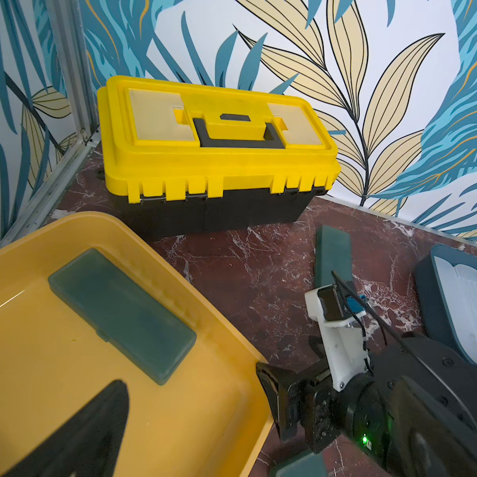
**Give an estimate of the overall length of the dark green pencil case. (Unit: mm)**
~195 mm

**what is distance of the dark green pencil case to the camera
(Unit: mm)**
~346 mm

